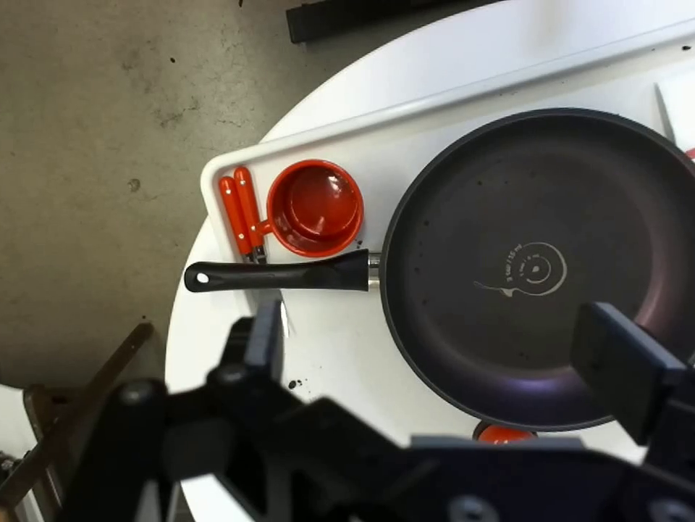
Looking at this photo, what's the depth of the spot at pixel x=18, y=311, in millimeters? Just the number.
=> 1765
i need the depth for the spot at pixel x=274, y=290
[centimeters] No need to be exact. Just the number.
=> 62
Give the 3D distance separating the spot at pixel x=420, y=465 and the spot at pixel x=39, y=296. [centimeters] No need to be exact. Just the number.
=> 196
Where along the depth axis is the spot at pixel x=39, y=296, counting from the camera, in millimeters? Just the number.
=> 1745
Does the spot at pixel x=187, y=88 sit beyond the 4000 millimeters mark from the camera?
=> no
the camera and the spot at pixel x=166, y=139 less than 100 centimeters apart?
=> no
